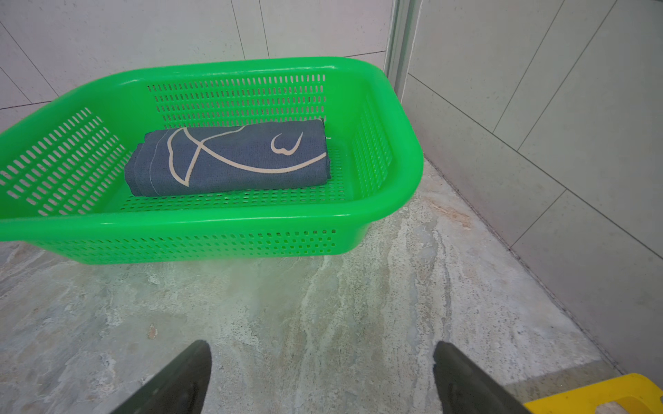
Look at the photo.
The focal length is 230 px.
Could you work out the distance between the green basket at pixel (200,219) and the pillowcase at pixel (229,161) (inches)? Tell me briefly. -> Somewhere around 5.4 inches.
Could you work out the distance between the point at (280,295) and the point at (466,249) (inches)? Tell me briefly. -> Somewhere around 7.4 inches.
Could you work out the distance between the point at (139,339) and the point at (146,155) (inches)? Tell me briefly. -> Somewhere around 7.7 inches.
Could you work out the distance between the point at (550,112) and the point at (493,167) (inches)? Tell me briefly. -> Somewhere around 3.0 inches.
